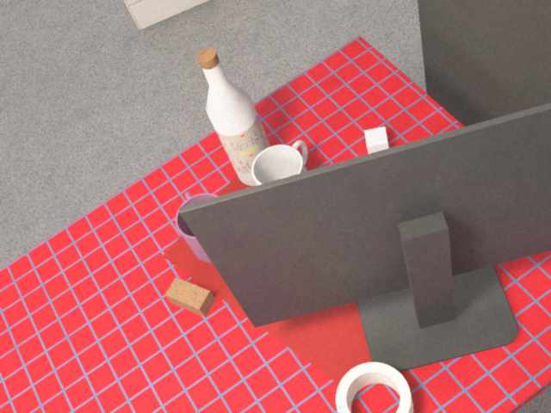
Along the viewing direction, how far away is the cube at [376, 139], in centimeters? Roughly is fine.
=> Roughly 127 centimeters.
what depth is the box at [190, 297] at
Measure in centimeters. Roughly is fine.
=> Roughly 119 centimeters.
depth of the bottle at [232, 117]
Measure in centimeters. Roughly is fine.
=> Roughly 116 centimeters.
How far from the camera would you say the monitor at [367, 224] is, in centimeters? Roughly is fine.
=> Roughly 88 centimeters.
